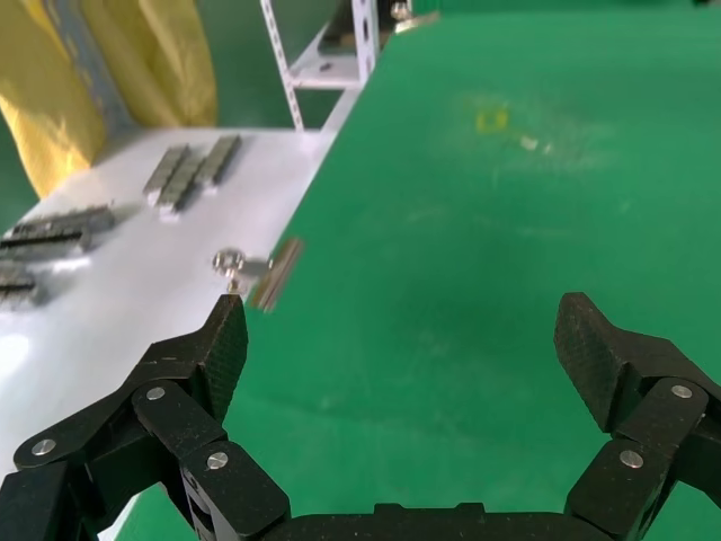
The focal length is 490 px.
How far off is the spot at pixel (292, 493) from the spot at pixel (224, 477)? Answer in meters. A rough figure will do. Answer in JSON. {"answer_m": 0.20}
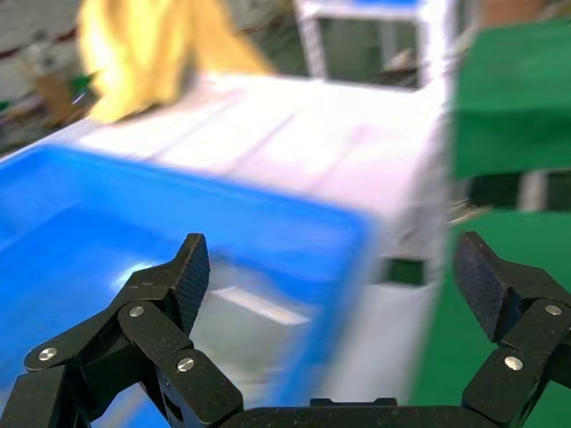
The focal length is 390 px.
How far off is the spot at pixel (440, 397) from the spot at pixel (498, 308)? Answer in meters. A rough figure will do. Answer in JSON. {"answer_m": 0.49}
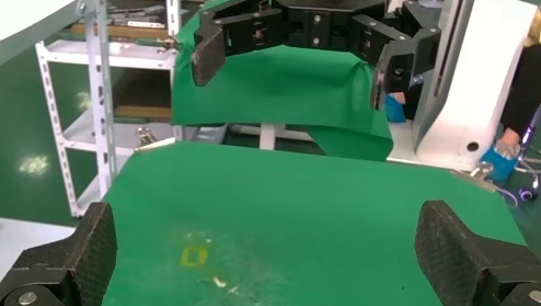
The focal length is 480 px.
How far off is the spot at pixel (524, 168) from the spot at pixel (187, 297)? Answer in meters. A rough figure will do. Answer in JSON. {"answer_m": 2.24}
